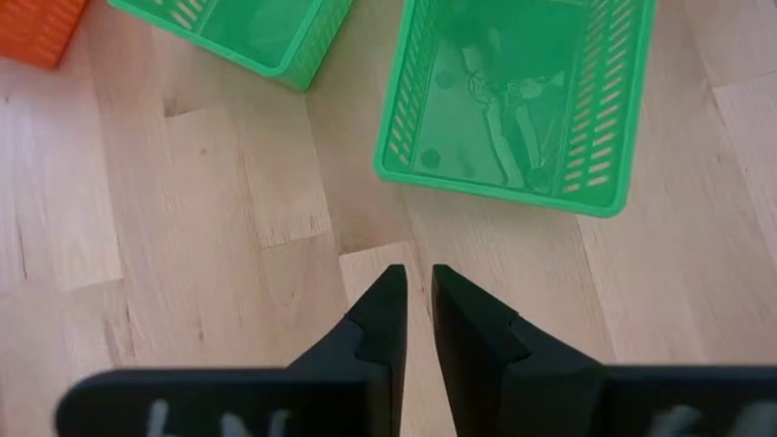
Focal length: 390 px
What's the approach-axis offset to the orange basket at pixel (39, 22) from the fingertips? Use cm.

17.3 centimetres

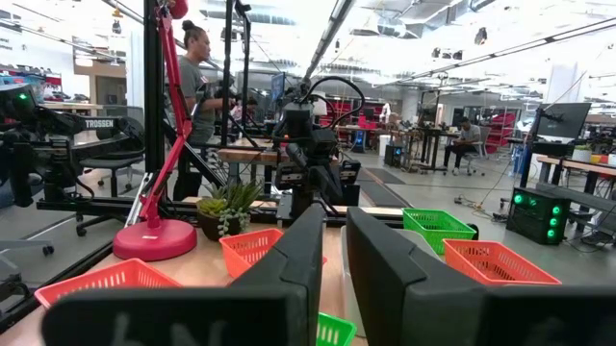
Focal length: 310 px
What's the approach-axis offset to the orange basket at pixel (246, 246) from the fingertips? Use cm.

34.1 centimetres

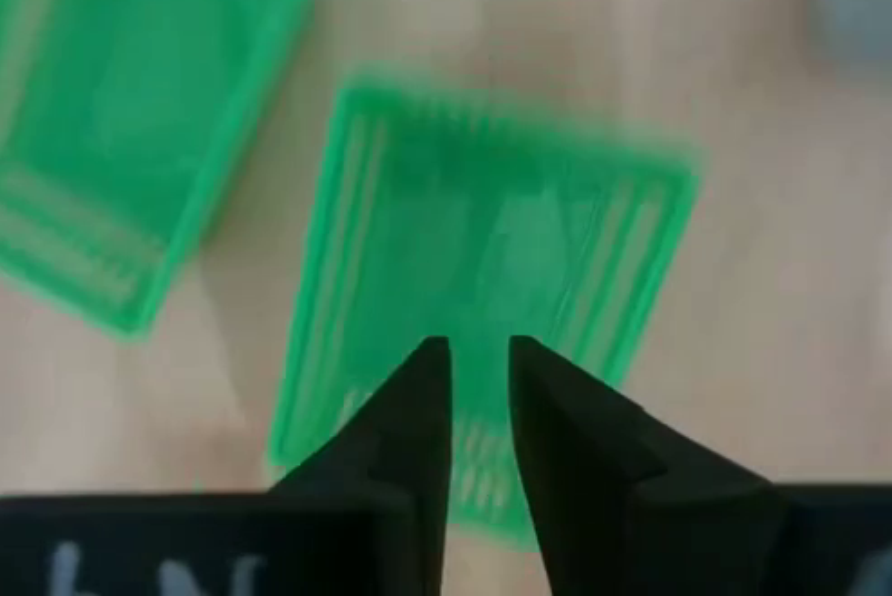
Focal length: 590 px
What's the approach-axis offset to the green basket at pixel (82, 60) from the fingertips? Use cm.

15.1 centimetres

